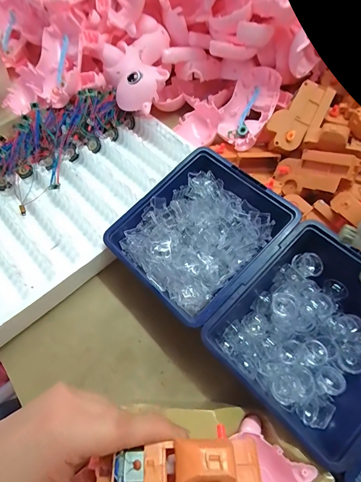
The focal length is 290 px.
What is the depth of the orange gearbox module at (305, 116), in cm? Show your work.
Edge pixels: (310, 80), (283, 151)
Physical span ~ 9.8 cm
Span in the image = sqrt((310 - 283)**2 + (151 - 80)**2) = 76 px
Depth = focal length * physical span / span in the image = 290 * 9.8 / 76 = 37.4 cm
